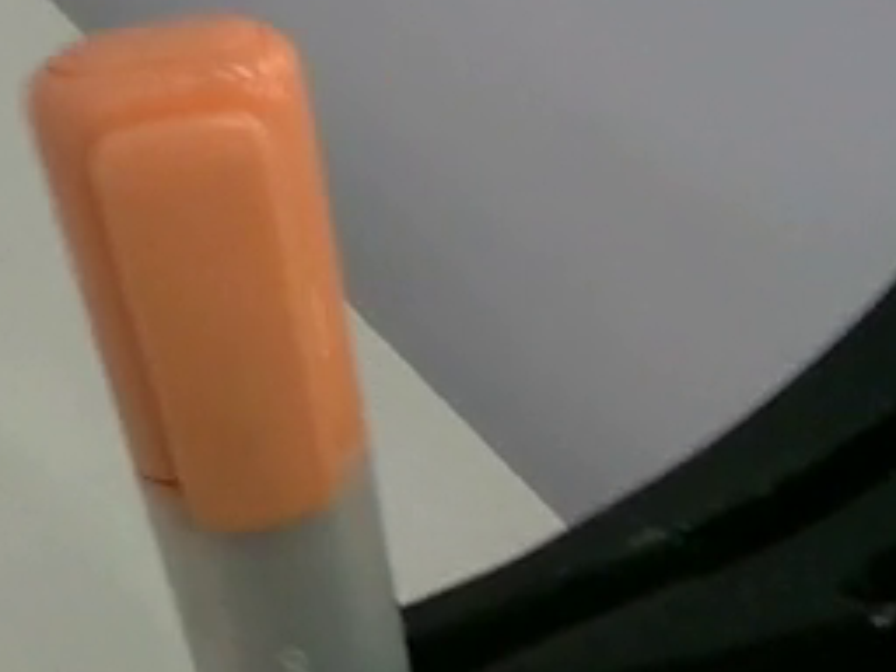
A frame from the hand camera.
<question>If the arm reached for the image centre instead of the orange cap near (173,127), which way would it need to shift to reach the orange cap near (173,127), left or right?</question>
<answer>left</answer>
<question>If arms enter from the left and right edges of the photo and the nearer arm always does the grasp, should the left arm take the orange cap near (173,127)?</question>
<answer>yes</answer>
